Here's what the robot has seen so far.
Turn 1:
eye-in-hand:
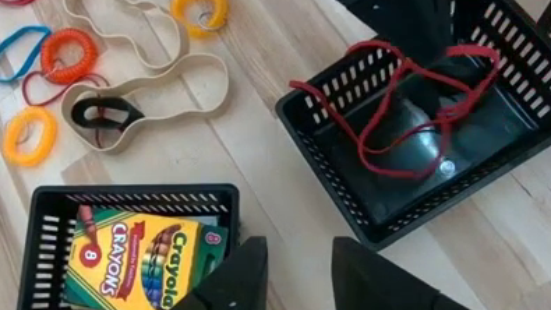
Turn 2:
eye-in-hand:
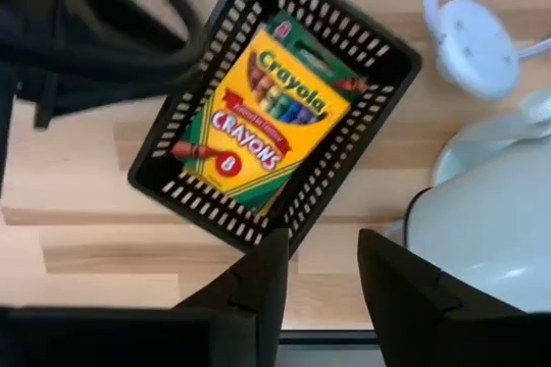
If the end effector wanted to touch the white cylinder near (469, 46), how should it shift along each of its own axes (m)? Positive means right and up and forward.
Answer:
[0.096, 0.065, 0.118]
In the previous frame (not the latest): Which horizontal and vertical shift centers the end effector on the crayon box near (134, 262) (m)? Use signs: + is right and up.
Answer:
[-0.096, -0.111]
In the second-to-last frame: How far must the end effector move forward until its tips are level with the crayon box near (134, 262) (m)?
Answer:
0.177
